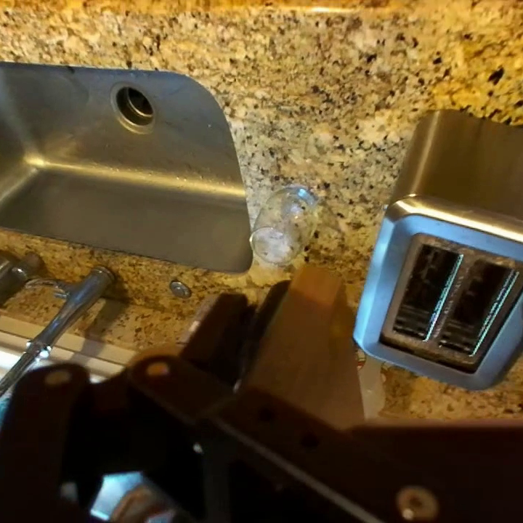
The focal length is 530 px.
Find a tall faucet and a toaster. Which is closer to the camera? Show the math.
Tall faucet: pixel (6, 274), depth ≈ 121.1 cm
Toaster: pixel (477, 229), depth ≈ 50.8 cm
Comparison: 50.8 < 121.1
Closer to the camera: toaster
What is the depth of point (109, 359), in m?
1.117
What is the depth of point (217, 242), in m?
1.082
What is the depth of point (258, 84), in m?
0.720
